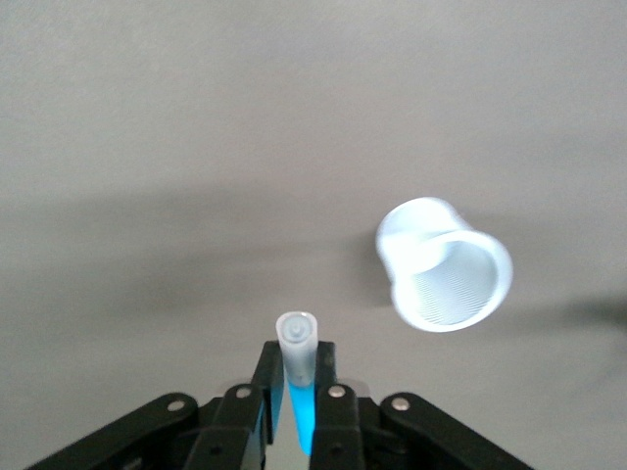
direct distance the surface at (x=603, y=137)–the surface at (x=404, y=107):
20.3 cm
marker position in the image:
(x=299, y=364)
